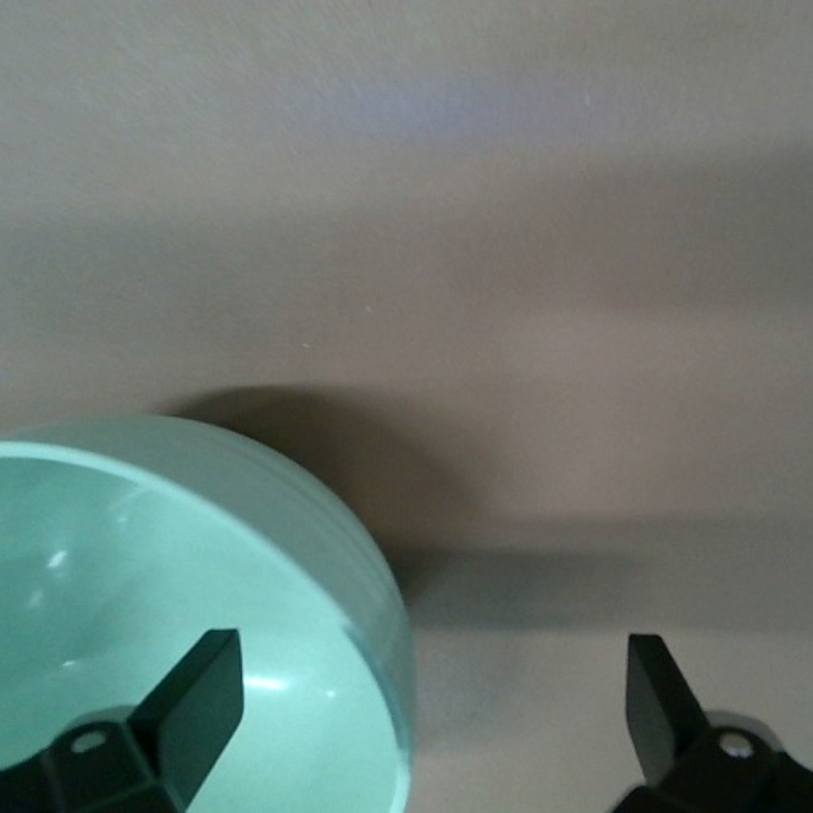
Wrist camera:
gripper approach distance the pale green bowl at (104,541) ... 0.9 in
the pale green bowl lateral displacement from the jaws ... left 3.8 in
